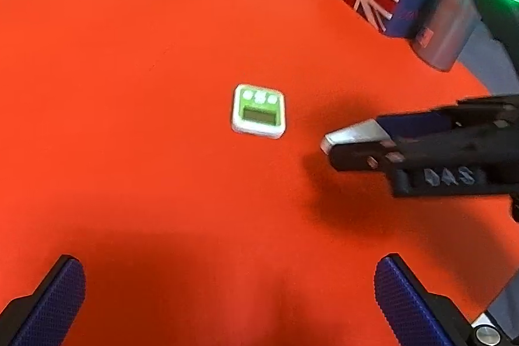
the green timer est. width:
4.1 cm
